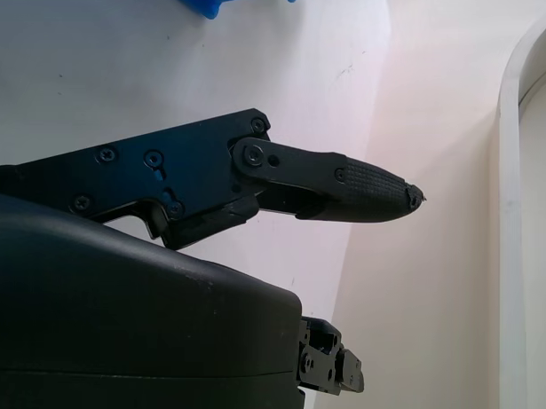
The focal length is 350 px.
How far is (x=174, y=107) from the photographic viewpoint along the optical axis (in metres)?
0.215

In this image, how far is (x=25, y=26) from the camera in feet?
0.493

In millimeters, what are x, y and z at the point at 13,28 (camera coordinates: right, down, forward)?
(-109, -74, 147)

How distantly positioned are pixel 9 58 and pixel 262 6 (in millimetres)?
200

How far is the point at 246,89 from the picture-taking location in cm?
27.3

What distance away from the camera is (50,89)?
0.158 metres

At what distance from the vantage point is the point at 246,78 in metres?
0.273

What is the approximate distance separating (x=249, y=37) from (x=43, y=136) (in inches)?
6.92

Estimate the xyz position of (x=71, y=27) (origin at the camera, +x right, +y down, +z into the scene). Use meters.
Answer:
(-0.095, -0.083, 0.165)

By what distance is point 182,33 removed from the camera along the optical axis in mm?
218

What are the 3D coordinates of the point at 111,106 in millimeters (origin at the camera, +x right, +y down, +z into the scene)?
(-84, -51, 182)

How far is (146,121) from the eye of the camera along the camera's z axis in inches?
7.84

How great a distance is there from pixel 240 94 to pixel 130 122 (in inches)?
3.95

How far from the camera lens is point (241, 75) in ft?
0.880

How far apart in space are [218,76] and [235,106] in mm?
25

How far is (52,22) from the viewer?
0.158 meters
